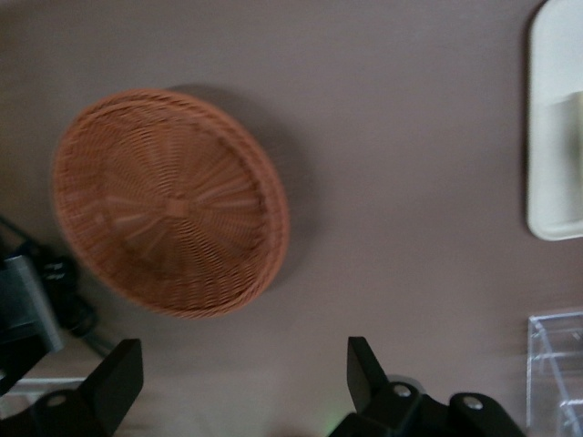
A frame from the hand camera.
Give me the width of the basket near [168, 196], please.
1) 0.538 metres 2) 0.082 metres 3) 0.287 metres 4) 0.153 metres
3
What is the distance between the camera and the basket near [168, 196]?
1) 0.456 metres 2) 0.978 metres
1
